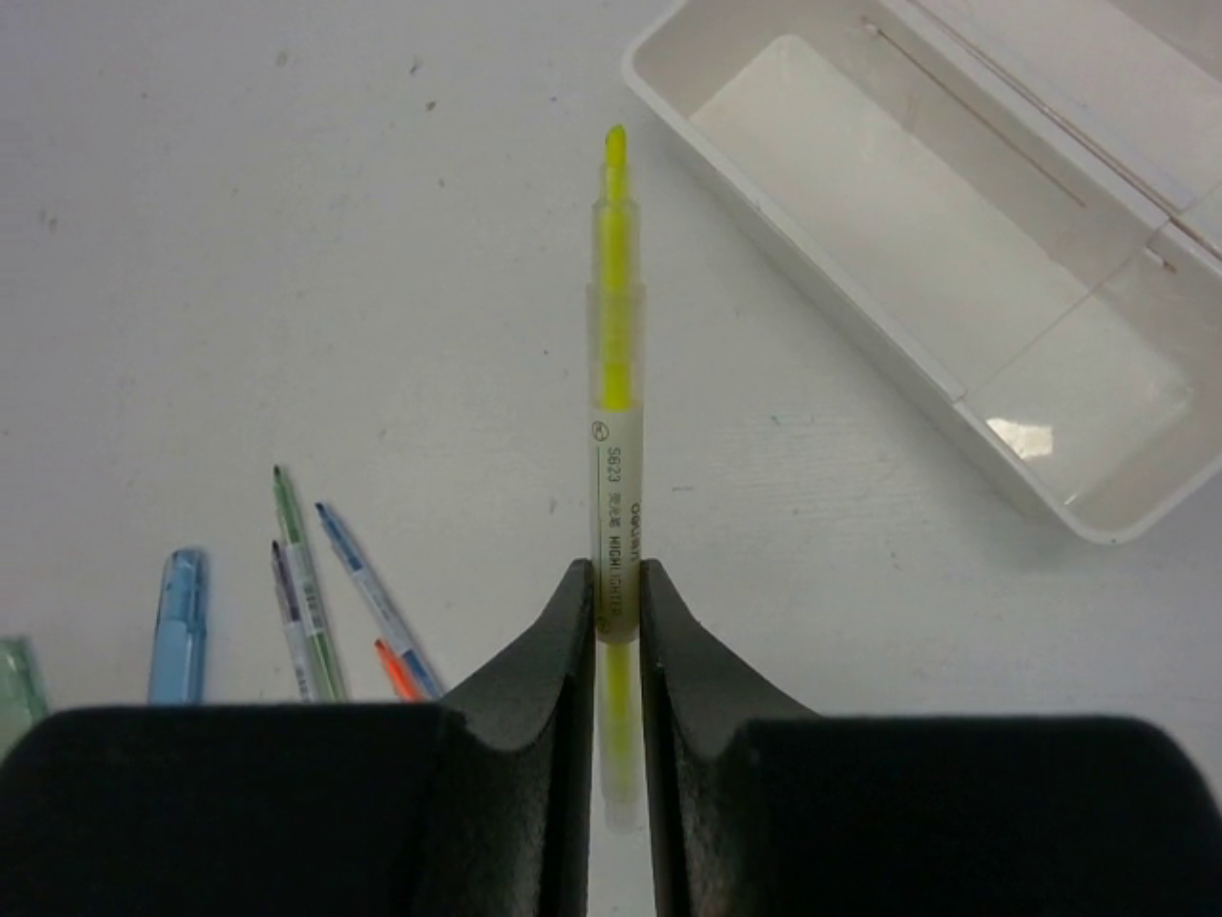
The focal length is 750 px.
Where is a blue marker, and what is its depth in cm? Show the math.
Position in the image: (176, 679)
Endpoints: (157, 625), (204, 629)
Size in the image = √((204 - 157)² + (629 - 625)²) = 47 px
Actual size ≈ 2.4 cm
Distance from the camera = focal length × actual size / size in the image = 750 × 2.4 / 47 = 38.3 cm
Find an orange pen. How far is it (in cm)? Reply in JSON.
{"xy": [396, 663], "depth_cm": 36.7}
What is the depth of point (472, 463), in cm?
37.4
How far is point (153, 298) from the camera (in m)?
0.44
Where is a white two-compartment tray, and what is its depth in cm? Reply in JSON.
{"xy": [1033, 297], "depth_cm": 31.8}
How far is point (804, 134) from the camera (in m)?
0.35
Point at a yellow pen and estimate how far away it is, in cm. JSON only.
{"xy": [625, 421], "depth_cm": 12.8}
